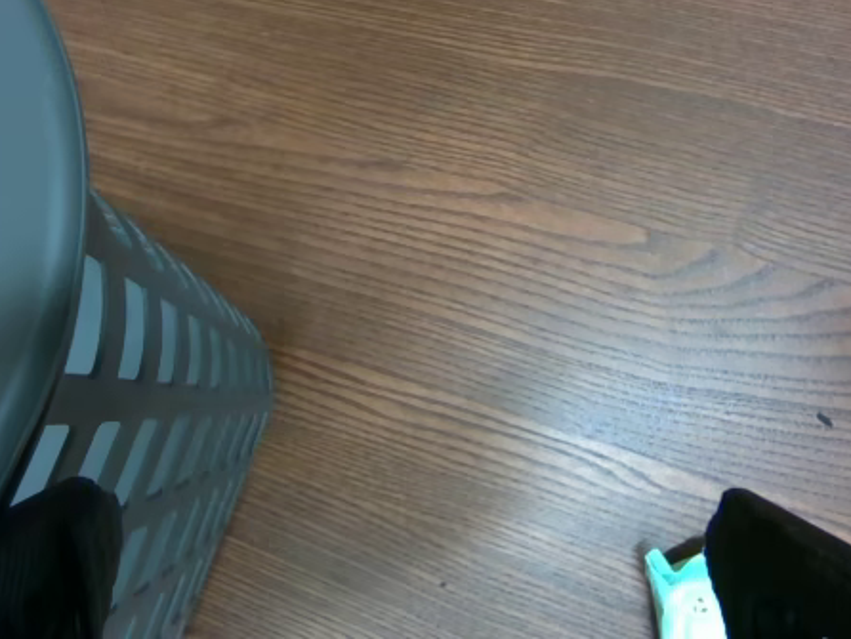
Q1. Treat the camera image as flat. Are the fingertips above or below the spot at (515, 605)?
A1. Above

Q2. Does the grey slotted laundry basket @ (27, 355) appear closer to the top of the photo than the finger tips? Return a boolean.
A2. True

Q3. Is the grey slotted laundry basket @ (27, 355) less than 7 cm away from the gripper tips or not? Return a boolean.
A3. True

